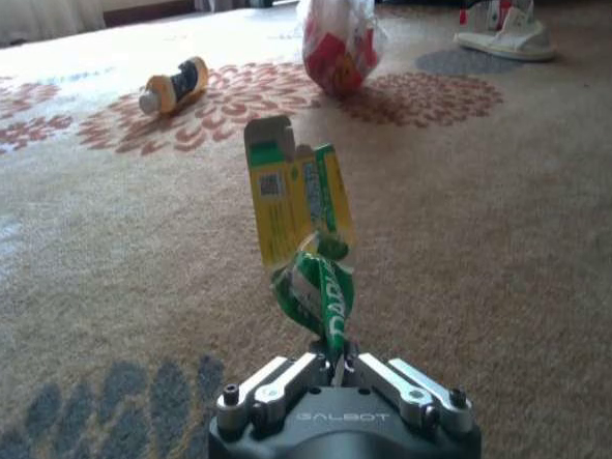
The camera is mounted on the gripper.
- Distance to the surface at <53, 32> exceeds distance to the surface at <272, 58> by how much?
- 1499 mm.
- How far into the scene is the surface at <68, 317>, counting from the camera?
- 293 mm.
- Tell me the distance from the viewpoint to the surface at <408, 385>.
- 131 mm.
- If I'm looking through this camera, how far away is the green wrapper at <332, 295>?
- 180 mm.
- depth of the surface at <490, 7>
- 1010 mm.
